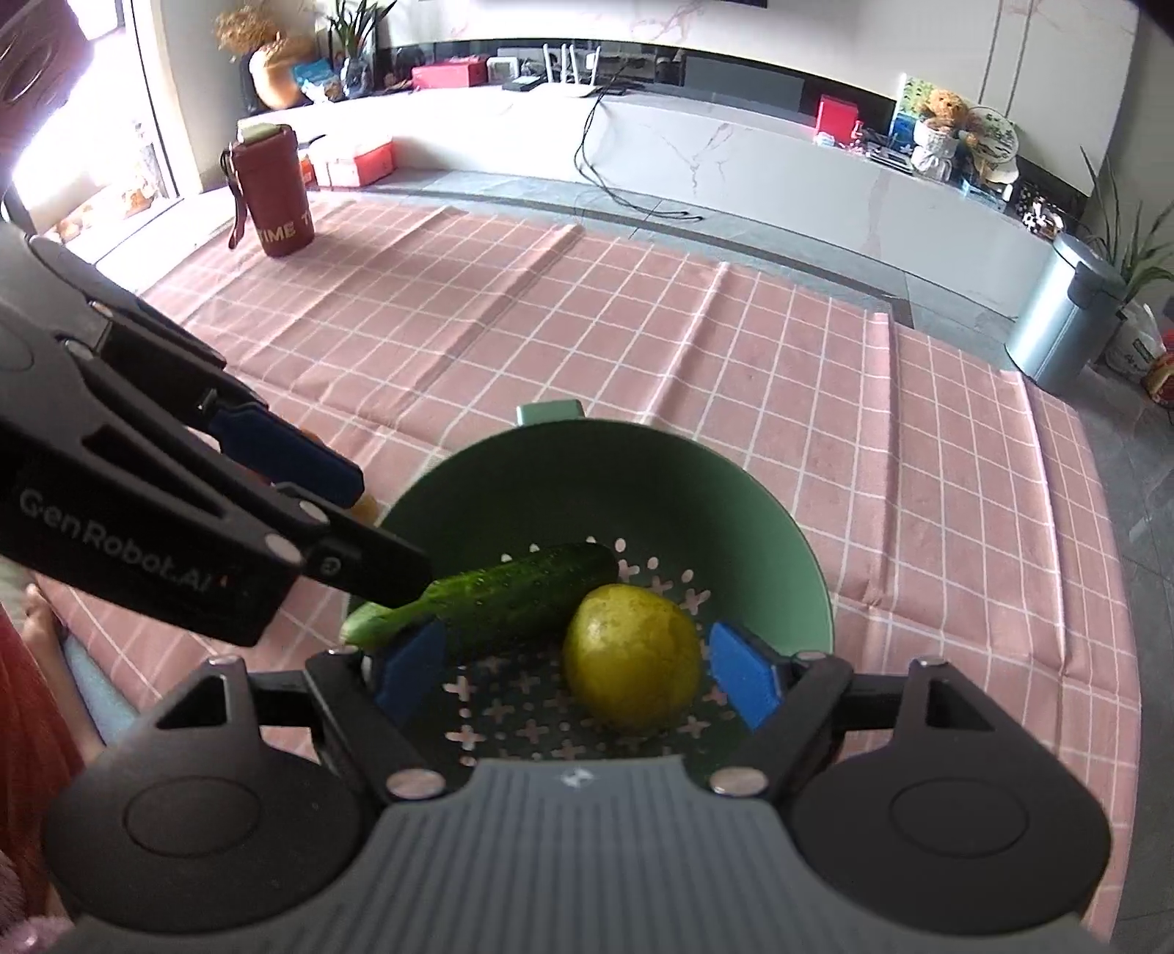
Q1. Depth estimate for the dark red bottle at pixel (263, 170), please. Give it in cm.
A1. 46.7cm

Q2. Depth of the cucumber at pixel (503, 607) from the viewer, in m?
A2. 0.222m

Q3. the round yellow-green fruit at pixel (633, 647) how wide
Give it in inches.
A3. 2.4in

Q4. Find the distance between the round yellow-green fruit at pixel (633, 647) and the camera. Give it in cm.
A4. 22.0cm

